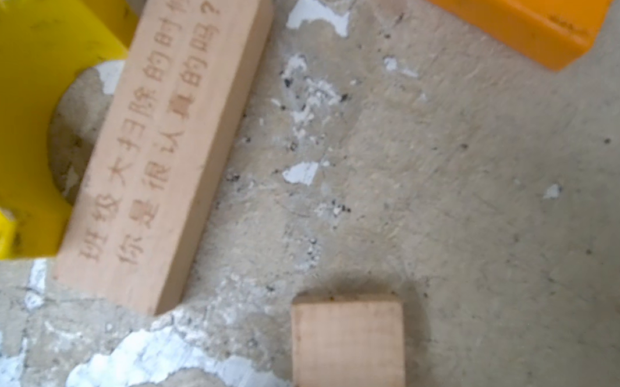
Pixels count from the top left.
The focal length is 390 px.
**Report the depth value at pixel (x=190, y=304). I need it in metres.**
0.099 m.

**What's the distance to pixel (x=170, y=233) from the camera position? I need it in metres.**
0.087 m.

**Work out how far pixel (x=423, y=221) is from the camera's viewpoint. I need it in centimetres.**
10.1 cm.

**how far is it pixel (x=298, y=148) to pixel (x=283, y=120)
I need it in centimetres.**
0.8 cm.

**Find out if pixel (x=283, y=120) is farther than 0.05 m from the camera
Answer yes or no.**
Yes.

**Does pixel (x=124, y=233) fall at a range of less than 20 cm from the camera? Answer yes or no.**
Yes.

